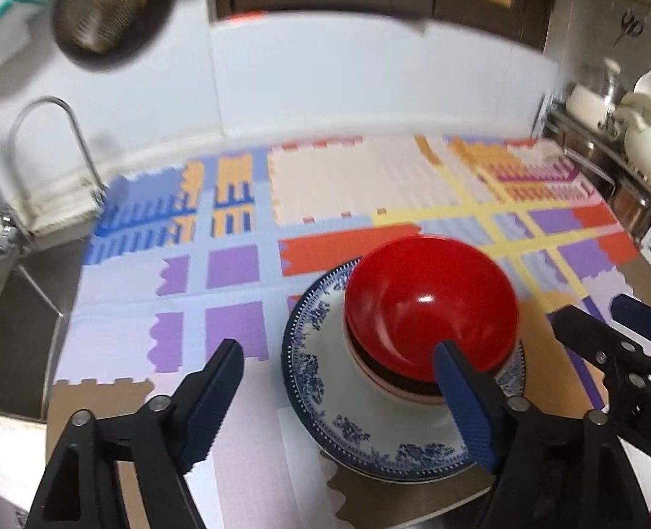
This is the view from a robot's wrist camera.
Q: Estimate the distance between the camera and the colourful mat seen at (x=342, y=185).
A: It's roughly 42.6 centimetres from the lens.
Q: the spot at (x=159, y=200) or the spot at (x=206, y=467) nearer to camera
A: I'd say the spot at (x=206, y=467).
Q: Which one's further back, the spot at (x=108, y=295) or the blue-patterned plate seen at (x=328, y=402)?
A: I think the spot at (x=108, y=295).
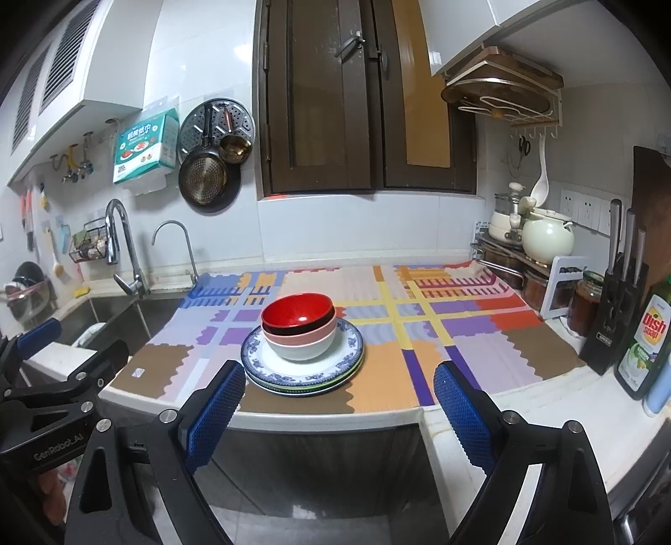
Q: Estimate the distance between the camera and the red bowl seen at (x=297, y=312).
A: It's roughly 44.9 centimetres from the lens.
Q: the spot at (x=379, y=482) or the spot at (x=316, y=434) nearer to camera
A: I'd say the spot at (x=316, y=434).
Q: Which one's further back, the spot at (x=214, y=159) or the spot at (x=435, y=436)?
A: I think the spot at (x=214, y=159).
